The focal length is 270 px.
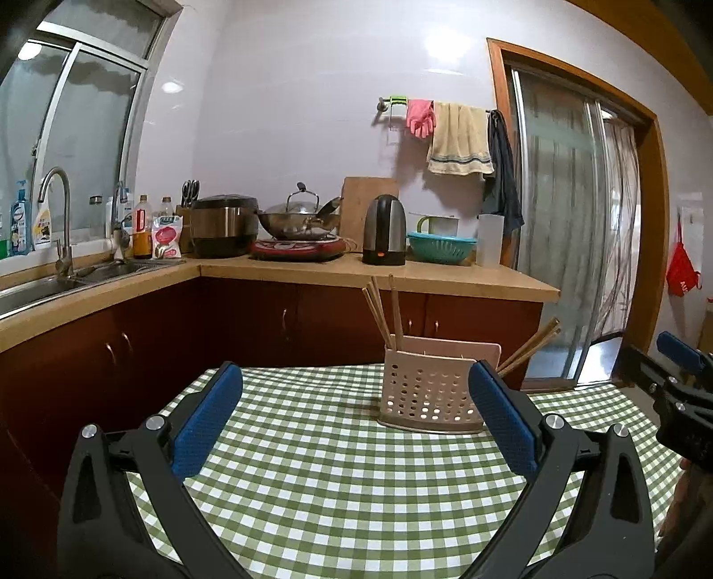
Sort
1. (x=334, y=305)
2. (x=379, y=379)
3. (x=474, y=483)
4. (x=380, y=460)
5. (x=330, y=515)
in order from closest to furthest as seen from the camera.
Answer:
1. (x=330, y=515)
2. (x=474, y=483)
3. (x=380, y=460)
4. (x=379, y=379)
5. (x=334, y=305)

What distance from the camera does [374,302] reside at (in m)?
0.369

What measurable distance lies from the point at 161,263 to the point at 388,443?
34.71 inches

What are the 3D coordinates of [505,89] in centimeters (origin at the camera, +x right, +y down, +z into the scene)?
(76.2, -101.3, 97.4)

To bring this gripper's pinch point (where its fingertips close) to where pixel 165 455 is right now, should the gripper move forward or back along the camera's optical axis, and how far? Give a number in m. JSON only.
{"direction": "back", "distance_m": 0.077}

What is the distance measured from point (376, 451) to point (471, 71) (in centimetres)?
161.6

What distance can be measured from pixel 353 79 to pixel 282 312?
3.921ft

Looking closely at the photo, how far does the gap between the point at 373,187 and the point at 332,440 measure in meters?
1.075

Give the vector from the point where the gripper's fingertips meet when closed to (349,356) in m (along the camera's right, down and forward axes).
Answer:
(-0.020, 0.167, 0.661)

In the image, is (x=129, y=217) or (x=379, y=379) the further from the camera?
(x=129, y=217)

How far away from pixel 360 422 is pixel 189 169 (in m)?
1.616

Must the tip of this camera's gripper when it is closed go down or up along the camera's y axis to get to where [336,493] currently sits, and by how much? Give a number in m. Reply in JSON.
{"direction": "down", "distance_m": 0.225}

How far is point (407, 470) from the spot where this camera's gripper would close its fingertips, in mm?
297

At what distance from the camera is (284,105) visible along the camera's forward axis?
118.5cm

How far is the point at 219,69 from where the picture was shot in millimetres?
1175

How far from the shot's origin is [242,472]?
28.7cm

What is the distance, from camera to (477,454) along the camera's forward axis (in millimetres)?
333

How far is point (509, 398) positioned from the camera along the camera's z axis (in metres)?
0.081

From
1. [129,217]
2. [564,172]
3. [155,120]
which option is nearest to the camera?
[129,217]

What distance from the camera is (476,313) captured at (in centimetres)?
71.0

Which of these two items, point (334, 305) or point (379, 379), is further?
point (334, 305)

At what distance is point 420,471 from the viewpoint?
1.026ft

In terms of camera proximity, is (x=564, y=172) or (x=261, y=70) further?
(x=564, y=172)

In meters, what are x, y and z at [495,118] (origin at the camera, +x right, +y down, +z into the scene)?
(0.650, -0.785, 0.980)

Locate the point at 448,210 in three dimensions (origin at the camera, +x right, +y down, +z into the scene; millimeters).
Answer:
(430, -354, 1188)

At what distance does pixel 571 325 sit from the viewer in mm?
1399

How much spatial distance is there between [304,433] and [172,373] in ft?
1.848
